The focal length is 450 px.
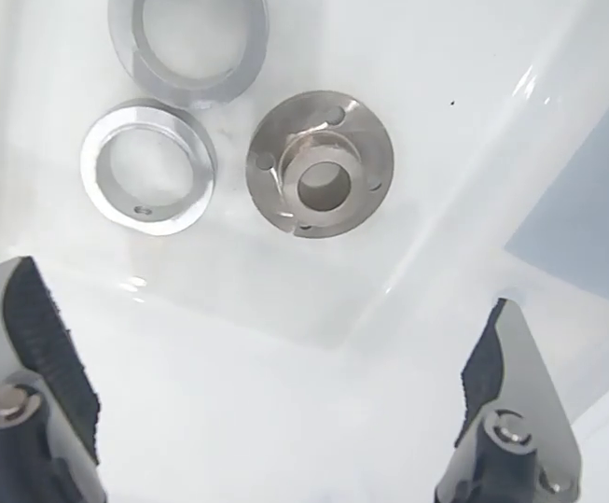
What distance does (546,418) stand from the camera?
9.3 centimetres

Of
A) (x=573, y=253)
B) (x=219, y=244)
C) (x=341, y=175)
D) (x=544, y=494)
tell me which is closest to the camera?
(x=544, y=494)

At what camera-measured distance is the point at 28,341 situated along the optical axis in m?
0.085

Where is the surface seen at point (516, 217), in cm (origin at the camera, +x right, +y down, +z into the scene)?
(9.0, -1.4, 19.7)

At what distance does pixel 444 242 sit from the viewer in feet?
0.654

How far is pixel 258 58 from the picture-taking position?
0.148 m

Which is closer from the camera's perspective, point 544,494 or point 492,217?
point 544,494

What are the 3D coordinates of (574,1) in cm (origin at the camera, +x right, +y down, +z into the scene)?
(9.1, -8.4, 15.9)

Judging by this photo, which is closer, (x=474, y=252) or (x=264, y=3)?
(x=264, y=3)

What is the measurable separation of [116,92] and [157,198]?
0.136ft

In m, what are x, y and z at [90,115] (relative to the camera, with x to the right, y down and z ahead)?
(-0.079, -0.051, 0.161)

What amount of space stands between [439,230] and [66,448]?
0.165m

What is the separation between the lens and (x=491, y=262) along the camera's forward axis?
207mm

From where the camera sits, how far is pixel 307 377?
225 mm

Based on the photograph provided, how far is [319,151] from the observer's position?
153 millimetres

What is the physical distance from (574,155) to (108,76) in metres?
0.181

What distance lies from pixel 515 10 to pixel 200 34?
0.106 meters

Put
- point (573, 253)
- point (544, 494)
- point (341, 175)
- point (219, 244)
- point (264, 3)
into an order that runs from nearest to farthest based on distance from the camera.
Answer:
1. point (544, 494)
2. point (264, 3)
3. point (341, 175)
4. point (219, 244)
5. point (573, 253)

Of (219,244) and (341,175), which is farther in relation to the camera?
(219,244)

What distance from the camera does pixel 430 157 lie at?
0.180 m

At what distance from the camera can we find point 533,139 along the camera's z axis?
7.13 inches

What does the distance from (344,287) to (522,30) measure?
11.6cm
